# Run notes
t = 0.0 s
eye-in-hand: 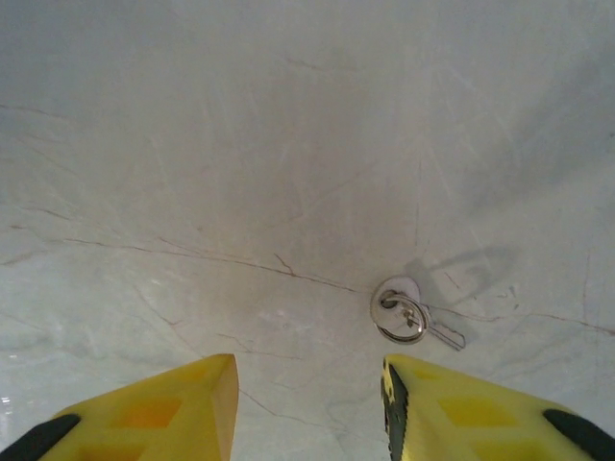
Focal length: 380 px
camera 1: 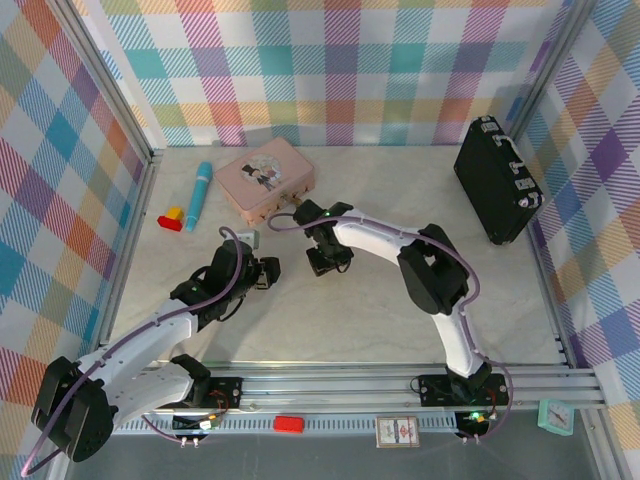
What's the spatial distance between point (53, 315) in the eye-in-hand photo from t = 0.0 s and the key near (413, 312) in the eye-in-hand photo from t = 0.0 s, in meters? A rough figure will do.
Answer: 0.11m.
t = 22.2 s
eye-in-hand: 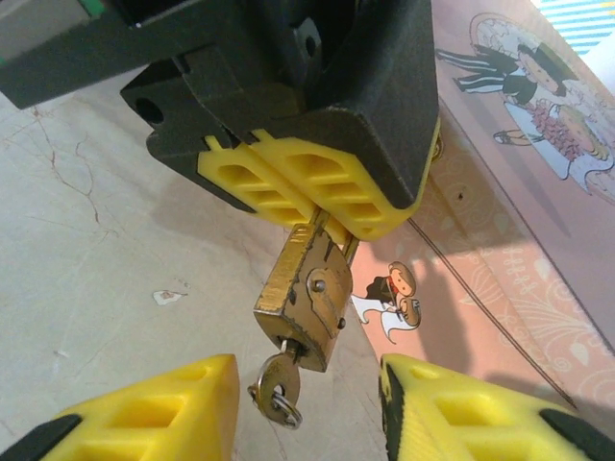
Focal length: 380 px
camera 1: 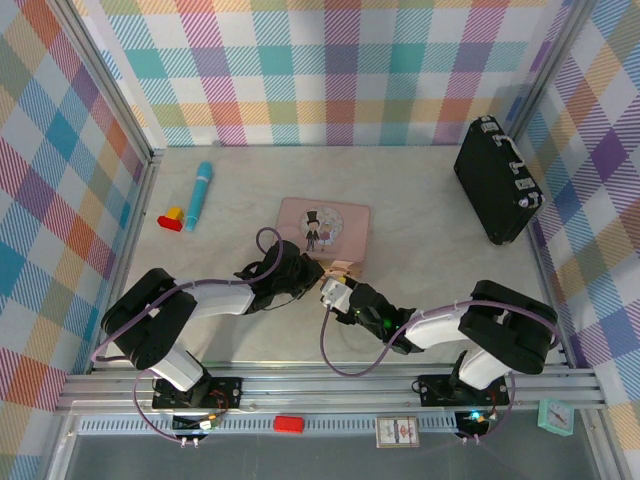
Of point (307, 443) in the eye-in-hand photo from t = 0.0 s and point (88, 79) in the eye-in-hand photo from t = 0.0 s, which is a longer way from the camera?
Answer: Point (307, 443) in the eye-in-hand photo from t = 0.0 s.
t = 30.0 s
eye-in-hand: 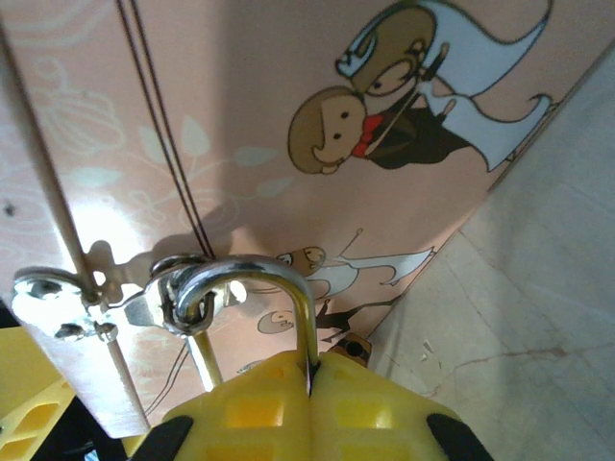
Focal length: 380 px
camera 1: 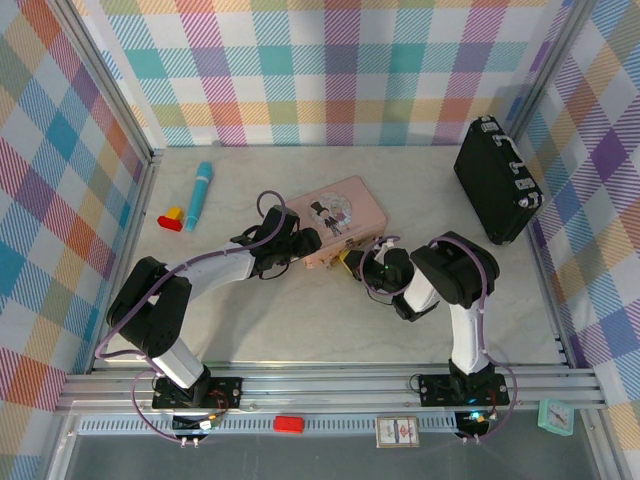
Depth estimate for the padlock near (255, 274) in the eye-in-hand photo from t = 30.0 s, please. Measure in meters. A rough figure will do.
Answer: 0.08m.
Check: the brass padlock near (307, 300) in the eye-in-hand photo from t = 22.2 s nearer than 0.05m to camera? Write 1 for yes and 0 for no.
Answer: 0
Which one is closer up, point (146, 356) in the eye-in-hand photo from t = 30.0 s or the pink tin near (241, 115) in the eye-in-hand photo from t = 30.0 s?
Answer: The pink tin near (241, 115) in the eye-in-hand photo from t = 30.0 s.
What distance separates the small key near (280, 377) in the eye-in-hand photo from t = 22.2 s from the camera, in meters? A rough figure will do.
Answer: 0.09m.
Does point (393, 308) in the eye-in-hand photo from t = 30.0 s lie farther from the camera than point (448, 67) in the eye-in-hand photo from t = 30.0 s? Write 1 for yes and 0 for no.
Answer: 1
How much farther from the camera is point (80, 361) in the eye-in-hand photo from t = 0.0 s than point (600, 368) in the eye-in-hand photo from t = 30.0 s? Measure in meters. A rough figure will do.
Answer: 0.06m.
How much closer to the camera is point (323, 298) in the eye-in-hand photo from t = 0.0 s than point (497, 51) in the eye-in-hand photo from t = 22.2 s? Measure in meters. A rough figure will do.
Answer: 0.06m.
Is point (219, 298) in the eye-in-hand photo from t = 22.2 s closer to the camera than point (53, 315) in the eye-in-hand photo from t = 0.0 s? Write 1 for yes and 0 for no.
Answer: 0
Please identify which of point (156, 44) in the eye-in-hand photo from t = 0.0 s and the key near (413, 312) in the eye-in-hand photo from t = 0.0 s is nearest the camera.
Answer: Point (156, 44) in the eye-in-hand photo from t = 0.0 s.
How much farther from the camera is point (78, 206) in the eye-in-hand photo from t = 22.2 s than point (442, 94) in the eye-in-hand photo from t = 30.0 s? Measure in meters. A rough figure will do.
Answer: 0.08m.
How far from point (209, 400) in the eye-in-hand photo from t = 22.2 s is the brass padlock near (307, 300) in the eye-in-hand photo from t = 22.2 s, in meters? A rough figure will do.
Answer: 0.03m.
